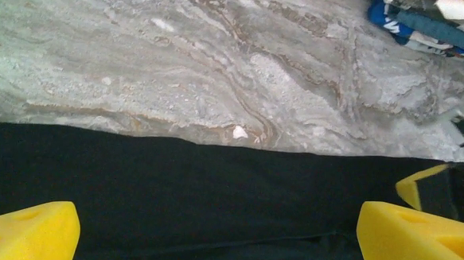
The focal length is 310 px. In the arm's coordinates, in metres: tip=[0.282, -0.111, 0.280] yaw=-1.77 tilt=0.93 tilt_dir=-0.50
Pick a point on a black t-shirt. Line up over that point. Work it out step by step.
Black t-shirt: at (193, 206)
Going straight down, the gripper lands at: (121, 234)
Error right in the picture ~ 0.075 m
Error up in the picture ~ 0.032 m
Picture right, in the arm's axes = (cos(yaw), sin(yaw)) = (cos(-1.77), sin(-1.77)) = (-0.198, -0.980)
Picture up, in the arm's axes = (-sin(yaw), cos(yaw)) = (0.980, -0.198)
Move = error right * picture right + error up * picture up = 0.075 * (-0.198, -0.980) + 0.032 * (0.980, -0.198) = (0.017, -0.080) m
New position = tip + move = (0.282, -0.111) + (0.017, -0.080) = (0.299, -0.191) m
Length of the move = sqrt(0.017**2 + (-0.080)**2) = 0.082 m
Already lined up (within 0.02 m)? 0.082 >= 0.02, so no
